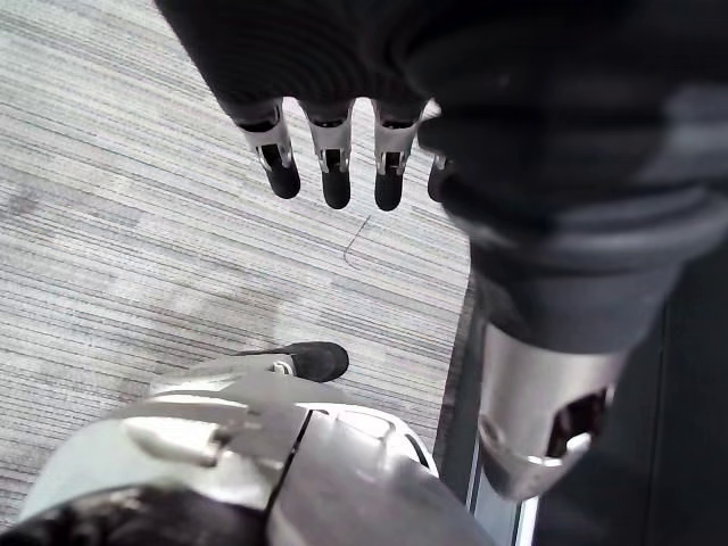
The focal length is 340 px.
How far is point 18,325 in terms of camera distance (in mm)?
469

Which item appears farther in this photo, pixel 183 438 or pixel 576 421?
pixel 183 438

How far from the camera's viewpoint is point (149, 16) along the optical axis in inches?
23.32

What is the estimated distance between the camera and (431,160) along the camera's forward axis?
0.710 m

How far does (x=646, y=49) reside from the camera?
4.4 cm

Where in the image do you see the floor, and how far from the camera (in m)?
(135, 228), 0.531 m

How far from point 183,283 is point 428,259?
0.425 meters

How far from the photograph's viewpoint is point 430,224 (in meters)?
0.682

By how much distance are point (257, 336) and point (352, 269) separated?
0.643 feet

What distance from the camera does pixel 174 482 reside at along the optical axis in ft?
0.366

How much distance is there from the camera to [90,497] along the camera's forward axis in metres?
0.108

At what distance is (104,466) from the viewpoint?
11.7 centimetres

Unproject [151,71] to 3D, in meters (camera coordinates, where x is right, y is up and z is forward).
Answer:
(-0.374, 0.358, 0.577)

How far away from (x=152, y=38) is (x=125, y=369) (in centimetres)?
55.3

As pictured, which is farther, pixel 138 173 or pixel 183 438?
pixel 138 173

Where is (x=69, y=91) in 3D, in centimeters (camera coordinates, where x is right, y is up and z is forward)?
(-47.9, 30.3, 53.6)

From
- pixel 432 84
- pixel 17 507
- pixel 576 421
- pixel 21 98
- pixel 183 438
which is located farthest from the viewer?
pixel 21 98

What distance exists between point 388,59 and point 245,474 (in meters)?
0.125
